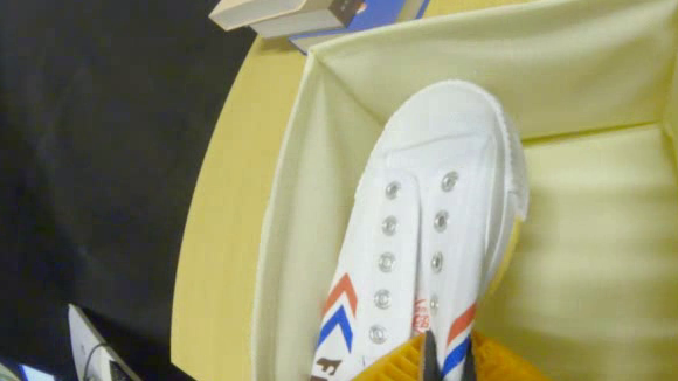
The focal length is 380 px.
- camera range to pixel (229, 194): 18.9 inches
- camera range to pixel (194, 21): 30.9 inches
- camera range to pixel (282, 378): 6.0 inches
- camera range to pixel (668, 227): 6.9 inches
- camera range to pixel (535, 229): 9.4 inches
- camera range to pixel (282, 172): 6.9 inches
